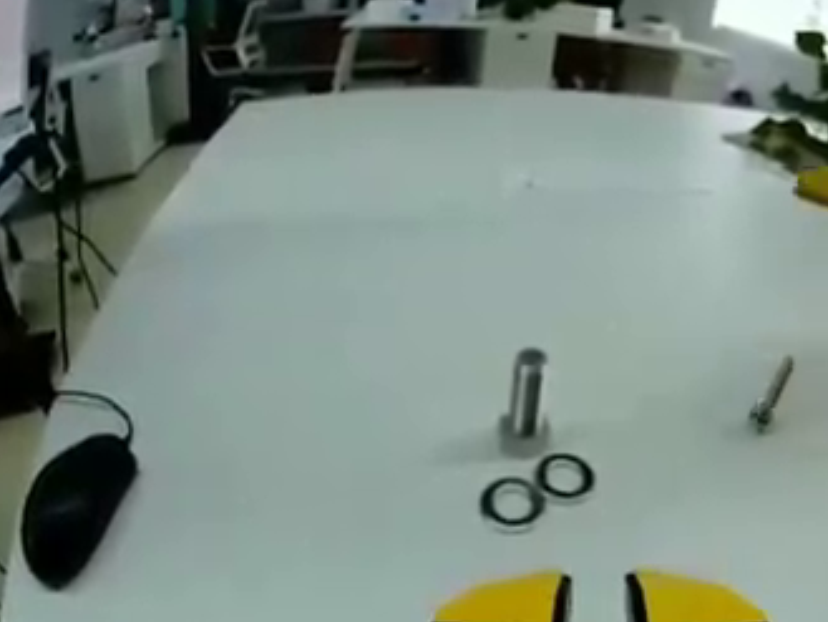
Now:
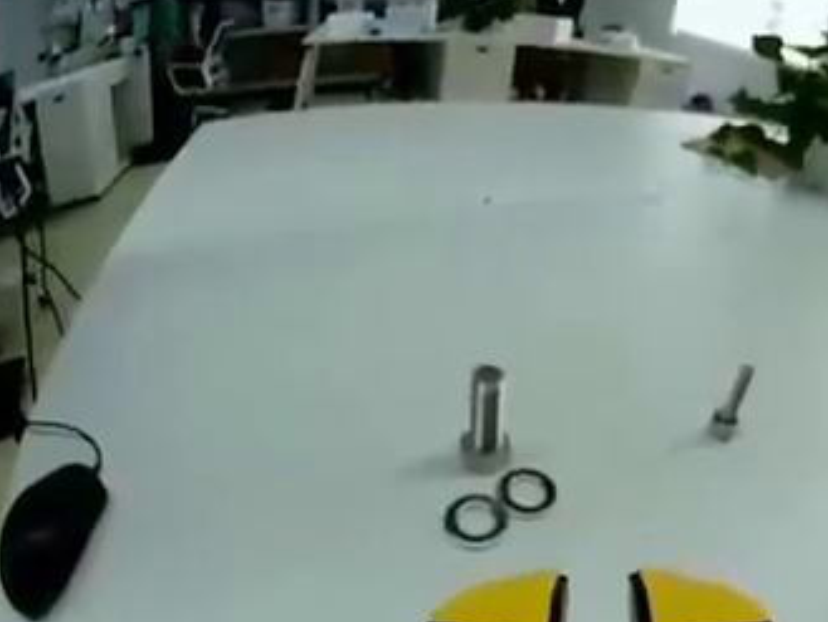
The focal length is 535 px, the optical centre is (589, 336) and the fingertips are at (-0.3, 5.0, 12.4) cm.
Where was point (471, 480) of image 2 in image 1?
[508, 464]
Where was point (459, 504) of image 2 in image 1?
[495, 488]
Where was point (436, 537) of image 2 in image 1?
[471, 520]
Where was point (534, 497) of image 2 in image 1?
[572, 482]
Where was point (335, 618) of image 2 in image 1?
[364, 600]
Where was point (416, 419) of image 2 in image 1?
[450, 405]
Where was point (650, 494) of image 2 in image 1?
[687, 486]
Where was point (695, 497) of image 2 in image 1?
[733, 492]
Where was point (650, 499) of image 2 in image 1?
[687, 491]
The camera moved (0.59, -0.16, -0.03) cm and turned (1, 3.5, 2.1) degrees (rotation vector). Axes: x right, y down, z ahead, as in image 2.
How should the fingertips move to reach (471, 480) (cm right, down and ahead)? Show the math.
Same point in image 1: (508, 464)
Lens distortion: small
Corrected for the turn = (508, 464) rotated by (-1, -3.5, -2.1) degrees = (479, 479)
Disparity in x = 479 - 471 = 8 px, too small to triangulate
Depth ≈ 30.5 cm
Right of the camera ≈ -7.0 cm
Down from the camera ≈ 8.6 cm
From the fingertips = (right, down, depth) - fingertips = (-7.0, 8.6, 30.5) - (-0.3, 5.0, 12.4) = (-6.7, 3.6, 18.1) cm
If I closed now, would that point be between the fingertips? no
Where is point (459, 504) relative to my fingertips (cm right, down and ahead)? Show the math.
Same point in image 1: (495, 488)
Lens distortion: small
Corrected for the turn = (495, 488) rotated by (-1, -3.5, -2.1) degrees = (466, 504)
Disparity in x = 466 - 459 = 7 px, too small to triangulate
Depth ≈ 28.9 cm
Right of the camera ≈ -7.5 cm
Down from the camera ≈ 9.6 cm
From the fingertips = (right, down, depth) - fingertips = (-7.5, 9.6, 28.9) - (-0.3, 5.0, 12.4) = (-7.2, 4.6, 16.5) cm
If I closed now, would that point be between the fingertips? no
